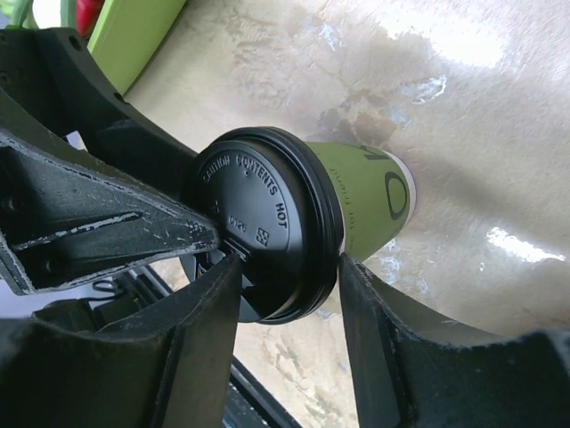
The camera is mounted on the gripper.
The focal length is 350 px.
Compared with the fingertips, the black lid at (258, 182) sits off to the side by 1.2cm left.
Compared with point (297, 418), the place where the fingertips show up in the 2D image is higher.
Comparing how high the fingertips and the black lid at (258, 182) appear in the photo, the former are lower.
